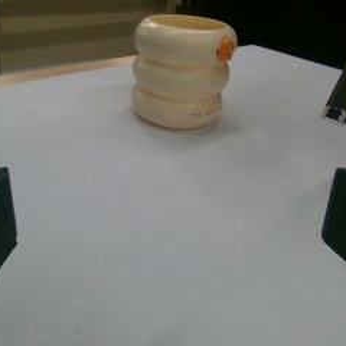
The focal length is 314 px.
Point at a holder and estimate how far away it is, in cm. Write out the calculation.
Position in the image: (183, 72)
Endpoints: (132, 69), (227, 74)
Span in the image = √((227 - 132)² + (74 - 69)²) = 95 px
Actual span ≈ 9.6 cm
Distance = focal length × actual span / span in the image = 314 × 9.6 / 95 = 31.7 cm
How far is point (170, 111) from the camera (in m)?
0.318
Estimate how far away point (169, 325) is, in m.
0.159
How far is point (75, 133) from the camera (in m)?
0.317
